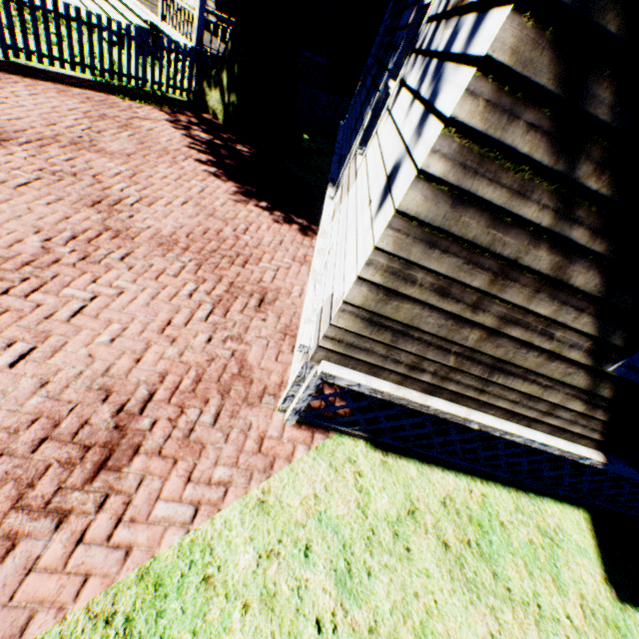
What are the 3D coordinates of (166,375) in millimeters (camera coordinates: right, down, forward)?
(-1525, 561, 3180)

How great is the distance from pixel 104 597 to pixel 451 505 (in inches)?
121

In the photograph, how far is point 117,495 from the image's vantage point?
2.38 metres

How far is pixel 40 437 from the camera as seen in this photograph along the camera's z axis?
2.45 m

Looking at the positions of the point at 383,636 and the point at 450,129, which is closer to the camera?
the point at 450,129

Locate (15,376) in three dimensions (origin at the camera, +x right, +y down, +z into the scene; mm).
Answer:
(-2546, 481, 2676)

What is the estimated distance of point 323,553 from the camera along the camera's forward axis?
2.64 metres

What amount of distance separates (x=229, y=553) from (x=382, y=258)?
2.43m

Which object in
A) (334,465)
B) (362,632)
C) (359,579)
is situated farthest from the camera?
(334,465)

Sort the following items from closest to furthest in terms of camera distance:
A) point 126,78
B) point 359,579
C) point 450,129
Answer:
point 450,129 → point 359,579 → point 126,78

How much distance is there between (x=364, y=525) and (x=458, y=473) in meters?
1.44

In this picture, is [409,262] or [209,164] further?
[209,164]

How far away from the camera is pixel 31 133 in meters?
5.21

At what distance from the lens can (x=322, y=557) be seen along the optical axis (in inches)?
103

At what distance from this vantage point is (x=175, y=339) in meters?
3.51

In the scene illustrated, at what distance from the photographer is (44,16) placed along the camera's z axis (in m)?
6.60

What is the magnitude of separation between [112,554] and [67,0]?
18.9 metres

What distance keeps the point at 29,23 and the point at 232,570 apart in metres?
13.7

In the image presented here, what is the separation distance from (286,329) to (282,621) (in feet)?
9.29

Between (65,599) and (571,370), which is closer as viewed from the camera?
(65,599)

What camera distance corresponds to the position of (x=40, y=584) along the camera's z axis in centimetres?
195

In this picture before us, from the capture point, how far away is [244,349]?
3.77m

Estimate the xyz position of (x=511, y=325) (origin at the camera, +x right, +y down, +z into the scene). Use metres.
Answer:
(1.34, 0.05, 2.23)
